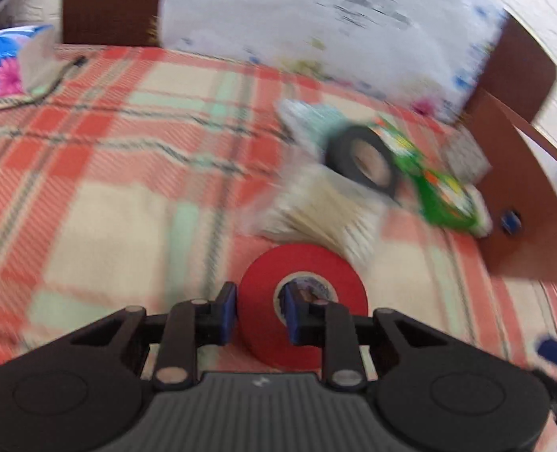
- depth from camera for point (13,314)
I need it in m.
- Its depth is about 0.109 m.
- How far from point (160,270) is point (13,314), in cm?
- The distance is about 9.4 cm.
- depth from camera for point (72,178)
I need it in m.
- 0.169 m or so.
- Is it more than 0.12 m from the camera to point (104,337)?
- No
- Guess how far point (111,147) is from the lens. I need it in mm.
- 194 mm or so.
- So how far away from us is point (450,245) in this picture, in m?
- It's 0.236 m away.
